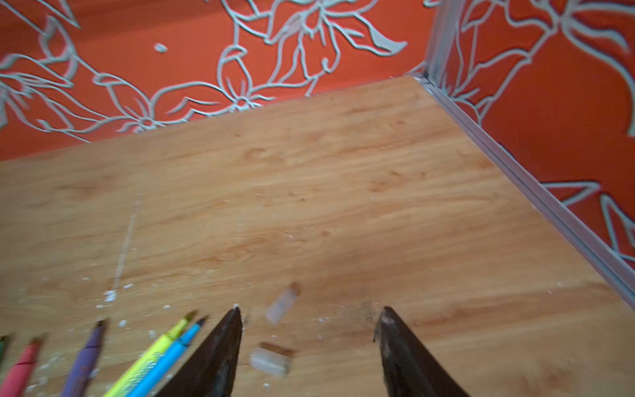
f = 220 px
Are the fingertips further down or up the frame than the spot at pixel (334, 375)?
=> In the frame, the fingertips appear further up.
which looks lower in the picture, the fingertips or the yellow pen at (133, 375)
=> In the picture, the yellow pen at (133, 375) appears lower than the fingertips.
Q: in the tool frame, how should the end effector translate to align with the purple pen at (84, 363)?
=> Shift 22.7 centimetres to the left and 16.0 centimetres down.
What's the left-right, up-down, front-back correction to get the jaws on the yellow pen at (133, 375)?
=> 16.7 centimetres to the left, 15.4 centimetres down and 5.6 centimetres forward to reach the yellow pen at (133, 375).
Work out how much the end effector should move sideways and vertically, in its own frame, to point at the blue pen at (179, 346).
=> The in-plane displacement from the gripper axis to the blue pen at (179, 346) amounts to 12.9 centimetres to the left and 14.2 centimetres down.
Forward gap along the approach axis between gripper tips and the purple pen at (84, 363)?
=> Around 6.9 centimetres forward.
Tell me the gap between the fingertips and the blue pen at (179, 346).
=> Something like 20.5 centimetres.
